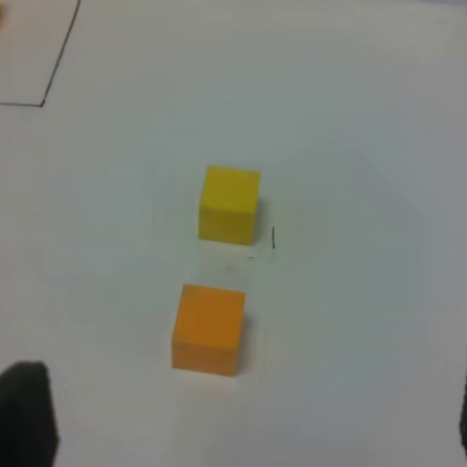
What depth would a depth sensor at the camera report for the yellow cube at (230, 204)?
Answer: about 16.7 inches
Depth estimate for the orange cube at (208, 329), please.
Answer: about 14.3 inches
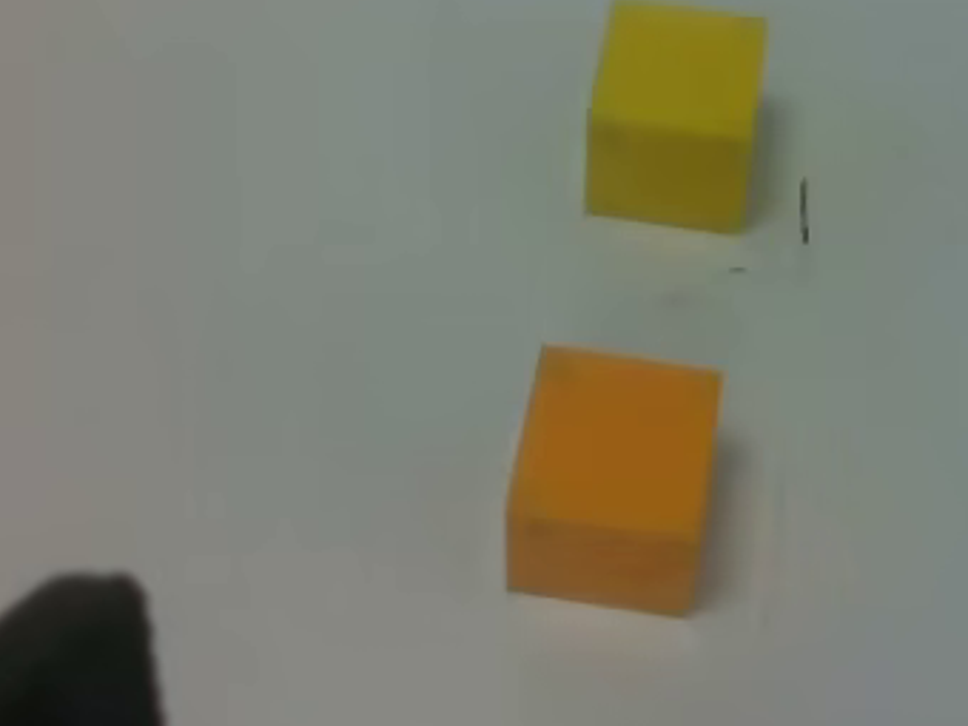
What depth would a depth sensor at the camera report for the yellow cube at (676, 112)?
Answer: about 16.6 inches
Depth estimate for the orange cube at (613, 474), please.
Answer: about 14.3 inches
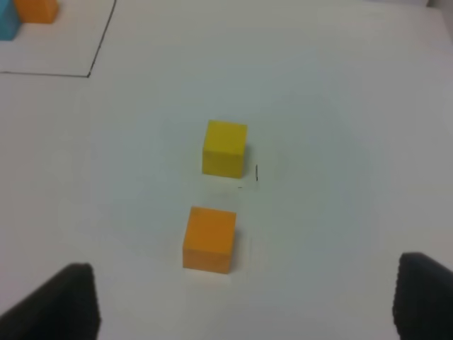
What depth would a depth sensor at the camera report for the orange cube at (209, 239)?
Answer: about 14.3 inches
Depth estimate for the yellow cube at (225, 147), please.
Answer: about 16.7 inches
